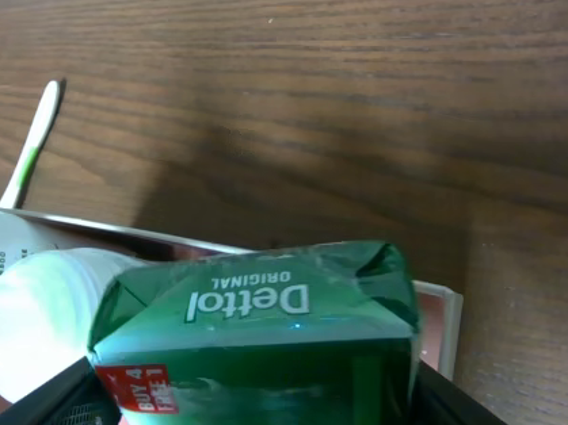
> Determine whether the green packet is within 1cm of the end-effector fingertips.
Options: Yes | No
No
